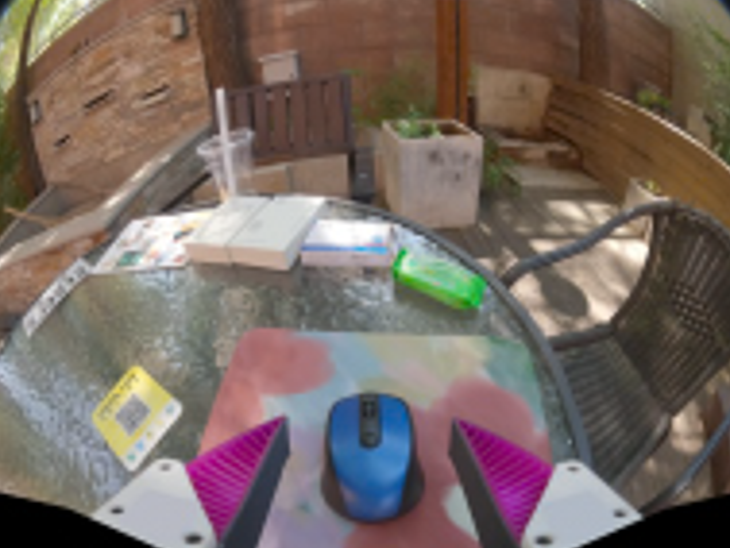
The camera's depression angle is 39 deg.
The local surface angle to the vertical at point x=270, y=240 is 86 deg.
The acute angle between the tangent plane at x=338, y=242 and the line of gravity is 85 deg.
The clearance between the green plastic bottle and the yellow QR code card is 228 millimetres.
